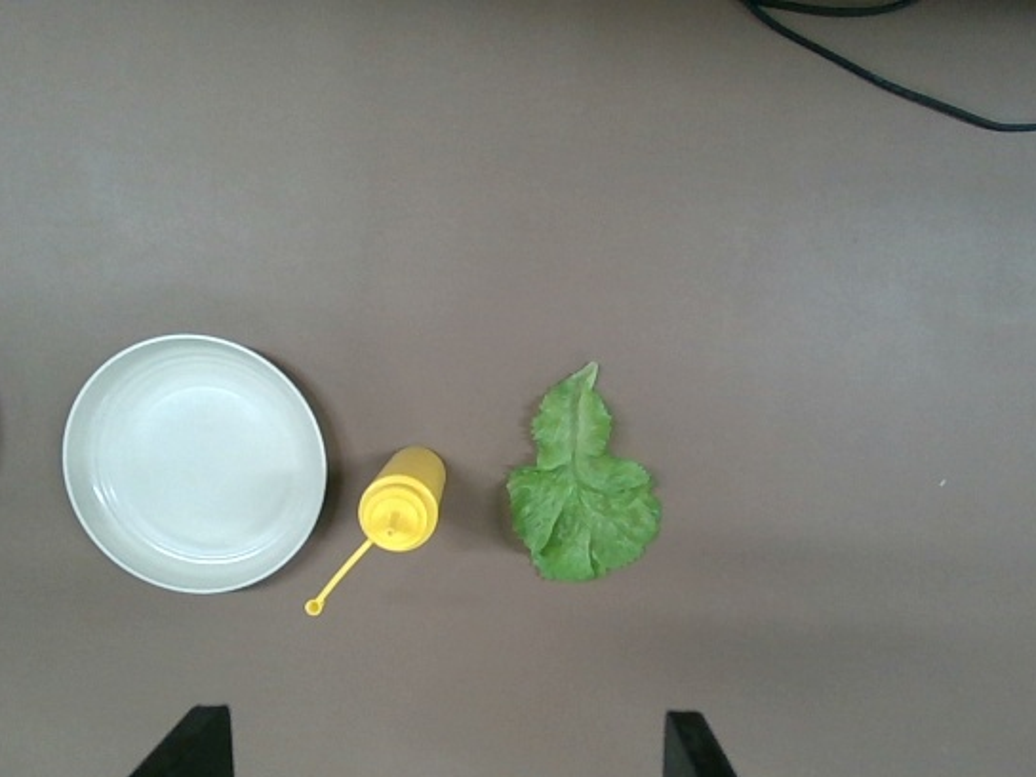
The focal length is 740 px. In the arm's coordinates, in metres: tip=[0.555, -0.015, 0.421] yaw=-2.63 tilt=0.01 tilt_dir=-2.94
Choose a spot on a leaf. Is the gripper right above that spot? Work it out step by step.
Leaf: at (585, 505)
Spot straight below the gripper: (478, 471)
Gap right in the picture ≈ 0.083 m
Gap up in the picture ≈ -0.026 m
Picture right, in the arm's axes = (cos(yaw), sin(yaw)) = (cos(-2.63), sin(-2.63)) = (-0.872, -0.490)
Picture up, in the arm's axes = (-sin(yaw), cos(yaw)) = (0.490, -0.872)
Move = gap right * picture right + gap up * picture up = 0.083 * (-0.872, -0.490) + (-0.026) * (0.490, -0.872) = (-0.085, -0.018) m
New position = tip + move = (0.555, -0.015) + (-0.085, -0.018) = (0.470, -0.033) m
Distance to move = sqrt((-0.085)^2 + (-0.018)^2) = 0.087 m
Lined up (within 0.02 m)? 0.087 >= 0.02, so no
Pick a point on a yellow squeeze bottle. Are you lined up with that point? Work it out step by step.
Yellow squeeze bottle: at (398, 505)
Spot straight below the gripper: (478, 471)
Gap right in the picture ≈ -0.045 m
Gap up in the picture ≈ 0.000 m
Picture right, in the arm's axes = (cos(yaw), sin(yaw)) = (cos(-2.63), sin(-2.63)) = (-0.872, -0.490)
Picture up, in the arm's axes = (-sin(yaw), cos(yaw)) = (0.490, -0.872)
Move = gap right * picture right + gap up * picture up = -0.045 * (-0.872, -0.490) + 0.000 * (0.490, -0.872) = (0.039, 0.022) m
New position = tip + move = (0.555, -0.015) + (0.039, 0.022) = (0.594, 0.007) m
Distance to move = sqrt(0.039^2 + 0.022^2) = 0.045 m
Lined up (within 0.02 m)? 0.045 >= 0.02, so no
